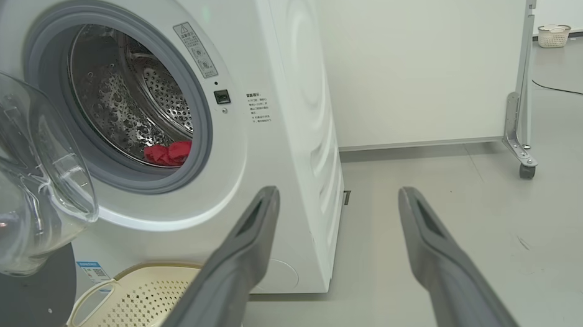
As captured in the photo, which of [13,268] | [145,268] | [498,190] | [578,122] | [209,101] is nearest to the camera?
[13,268]

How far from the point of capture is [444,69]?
90.2cm

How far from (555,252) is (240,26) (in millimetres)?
780

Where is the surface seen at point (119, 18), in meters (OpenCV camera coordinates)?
(-0.232, -0.197, 0.450)

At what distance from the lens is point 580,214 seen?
0.671m

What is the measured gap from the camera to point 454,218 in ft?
2.525

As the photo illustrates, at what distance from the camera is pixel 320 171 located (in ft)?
2.180

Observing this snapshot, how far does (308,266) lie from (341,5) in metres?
0.726

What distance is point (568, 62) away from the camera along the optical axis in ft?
5.788

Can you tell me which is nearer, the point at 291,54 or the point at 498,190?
the point at 291,54

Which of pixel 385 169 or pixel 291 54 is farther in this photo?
pixel 385 169

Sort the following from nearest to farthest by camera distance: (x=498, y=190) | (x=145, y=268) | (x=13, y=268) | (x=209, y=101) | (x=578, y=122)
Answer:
1. (x=13, y=268)
2. (x=209, y=101)
3. (x=145, y=268)
4. (x=498, y=190)
5. (x=578, y=122)

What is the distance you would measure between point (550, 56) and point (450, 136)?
169.9 centimetres

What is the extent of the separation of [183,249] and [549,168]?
1.082 m

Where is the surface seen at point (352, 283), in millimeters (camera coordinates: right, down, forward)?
(137, 275, 660)

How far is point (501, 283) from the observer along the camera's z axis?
0.563 meters

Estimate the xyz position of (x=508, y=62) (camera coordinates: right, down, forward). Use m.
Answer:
(0.645, -0.304, 0.849)

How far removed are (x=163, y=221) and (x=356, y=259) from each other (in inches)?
17.42

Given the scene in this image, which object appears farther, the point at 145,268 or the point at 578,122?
the point at 578,122

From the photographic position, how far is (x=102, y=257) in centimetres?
69.9

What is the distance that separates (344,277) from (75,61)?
27.34 inches

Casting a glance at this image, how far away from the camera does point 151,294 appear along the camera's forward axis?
0.677 metres

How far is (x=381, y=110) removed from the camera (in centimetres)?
100.4
